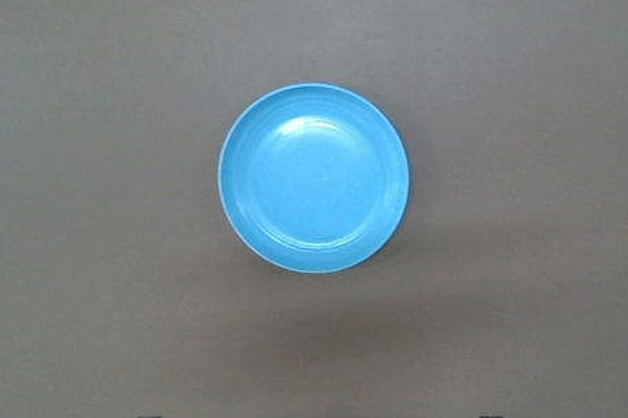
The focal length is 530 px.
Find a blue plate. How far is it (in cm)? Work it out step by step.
Pixel: (314, 181)
Edge pixels: (218, 178), (407, 178)
Size in the image = 407 − 218 = 189 px
Real size ≈ 19.6 cm
Depth = focal length × real size / size in the image = 530 × 19.6 / 189 = 55.0 cm
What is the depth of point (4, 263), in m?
0.60
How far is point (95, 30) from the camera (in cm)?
54.6
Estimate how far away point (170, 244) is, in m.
0.59
